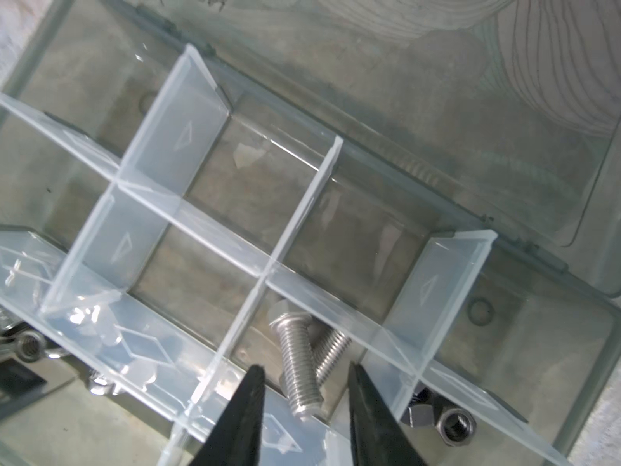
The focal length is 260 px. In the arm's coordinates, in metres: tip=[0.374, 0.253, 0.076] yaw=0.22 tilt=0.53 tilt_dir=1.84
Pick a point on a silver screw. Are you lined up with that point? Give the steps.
Silver screw: at (294, 352)
Going straight down, the gripper lands at: (300, 352)
Offset right in the image: about -0.003 m
Offset up in the image: about 0.001 m
Image right, in the arm's axes = (cos(yaw), sin(yaw)) = (cos(0.22), sin(0.22)) = (0.976, 0.218)
Image up, in the arm's axes = (-sin(yaw), cos(yaw)) = (-0.218, 0.976)
Move = offset right * image right + offset up * image up = -0.003 * (0.976, 0.218) + 0.001 * (-0.218, 0.976) = (-0.003, 0.000) m
Goal = tip + move = (0.374, 0.253) + (-0.003, 0.000) = (0.371, 0.253) m
Distance to move = sqrt((-0.003)^2 + 0.000^2) = 0.003 m
Lined up (within 0.02 m)? 0.003 < 0.02, so yes
